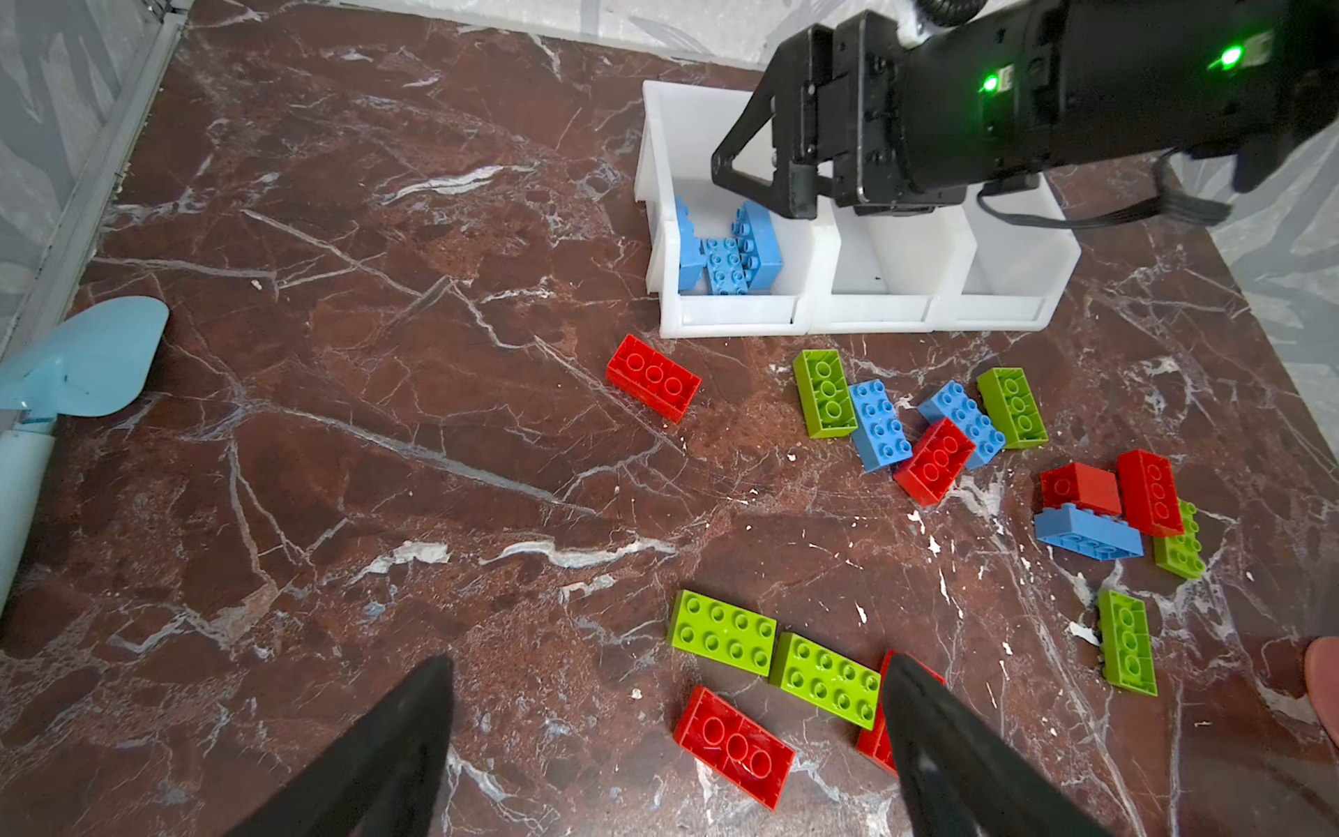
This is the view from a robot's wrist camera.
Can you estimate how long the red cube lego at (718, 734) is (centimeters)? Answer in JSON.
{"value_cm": 7.0}

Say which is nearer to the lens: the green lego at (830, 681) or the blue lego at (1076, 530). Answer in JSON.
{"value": "green lego"}

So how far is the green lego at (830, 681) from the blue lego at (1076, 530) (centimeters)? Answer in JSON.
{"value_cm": 23.2}

